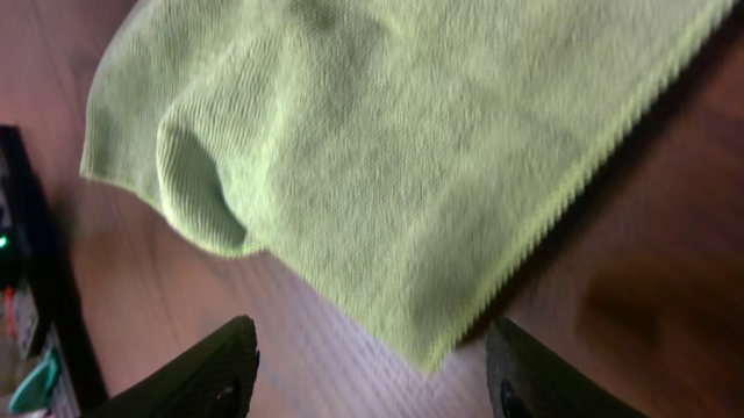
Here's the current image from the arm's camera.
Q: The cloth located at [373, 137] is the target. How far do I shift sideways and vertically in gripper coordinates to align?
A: 0.2 centimeters right, then 3.7 centimeters up
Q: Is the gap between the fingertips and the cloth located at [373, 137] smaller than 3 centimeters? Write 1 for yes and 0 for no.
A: 0
